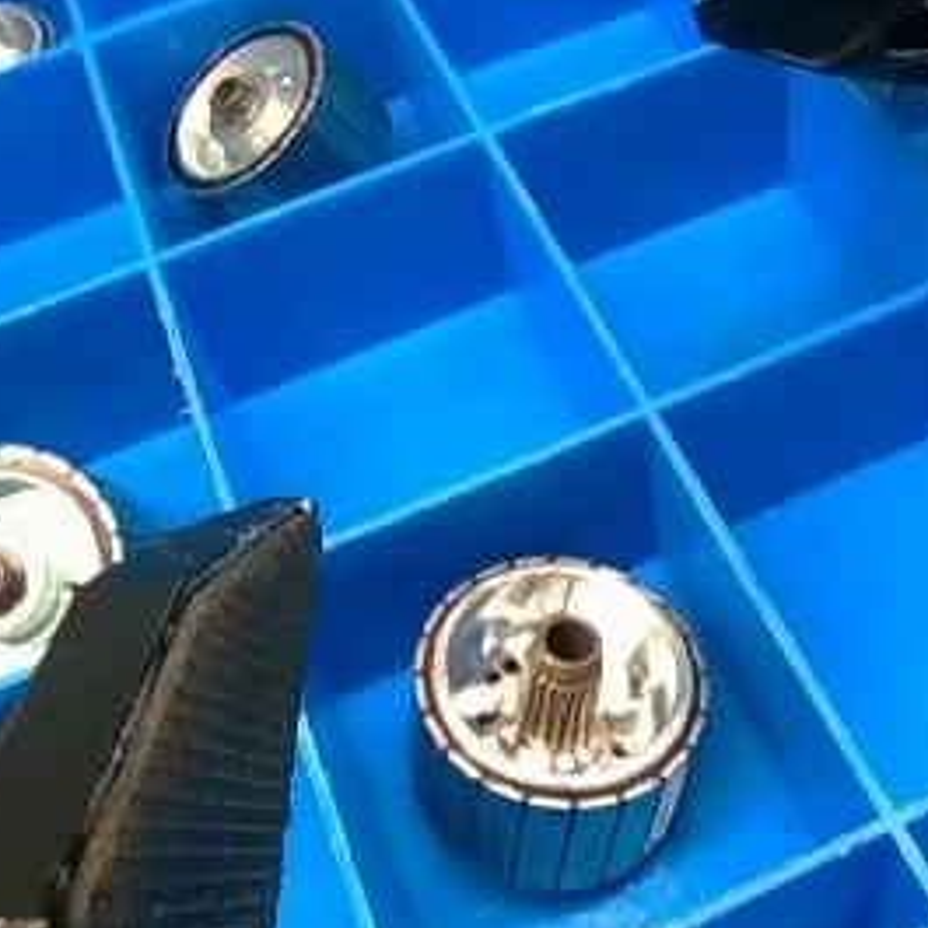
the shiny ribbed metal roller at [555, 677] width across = 0.035 m
